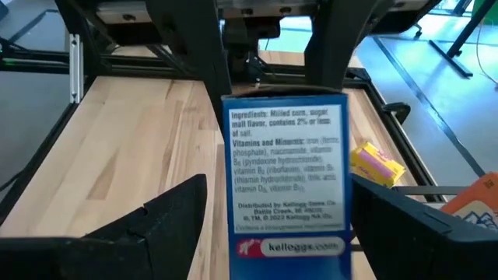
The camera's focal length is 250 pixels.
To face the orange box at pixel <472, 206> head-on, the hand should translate 165 millimetres right and 65 millimetres down.
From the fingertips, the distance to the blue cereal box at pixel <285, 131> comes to 34 millimetres.
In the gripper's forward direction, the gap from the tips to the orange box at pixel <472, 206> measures 74 millimetres.
